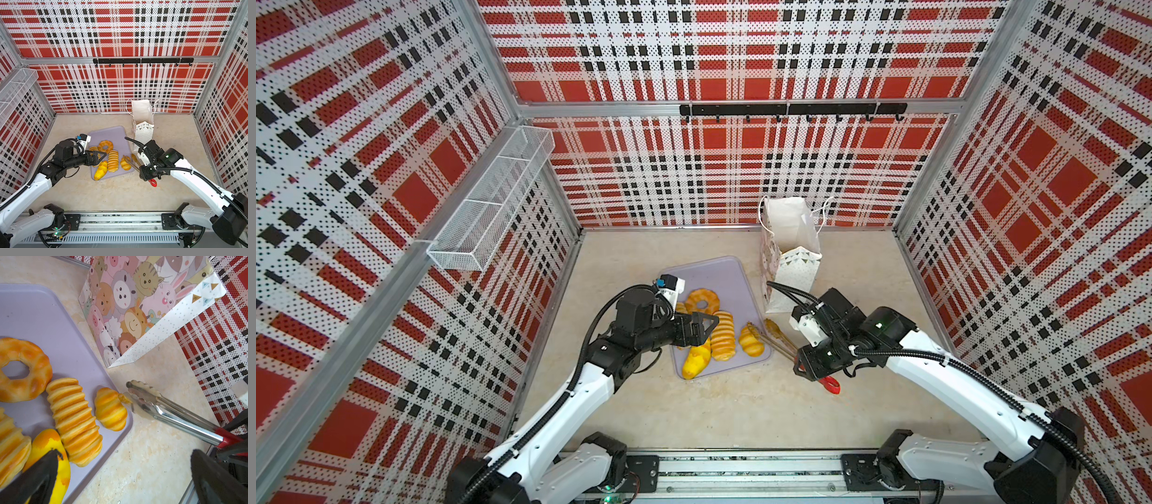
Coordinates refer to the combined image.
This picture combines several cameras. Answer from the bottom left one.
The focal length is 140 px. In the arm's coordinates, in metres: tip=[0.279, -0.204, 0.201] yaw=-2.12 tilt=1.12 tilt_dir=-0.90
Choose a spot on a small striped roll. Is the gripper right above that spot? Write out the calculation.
Small striped roll: at (110, 409)
Spot straight below the gripper: (62, 465)
Offset right in the picture: about 0.070 m
Offset up in the picture: about 0.089 m
Picture right, in the arm's axes = (cos(yaw), sin(yaw)) = (cos(-2.12), sin(-2.12)) = (-0.522, -0.853)
Picture up, in the arm's axes = (-sin(yaw), cos(yaw)) = (0.853, -0.522)
Move = offset right * picture right + offset up * picture up = 0.070 * (-0.522, -0.853) + 0.089 * (0.853, -0.522) = (0.039, -0.106) m
Target = tip + move = (0.279, -0.204) + (0.039, -0.106) = (0.318, -0.310) m
Length of the move = sqrt(0.039^2 + (-0.106)^2) = 0.113 m
Lined up (within 0.02 m)? 0.113 >= 0.02, so no
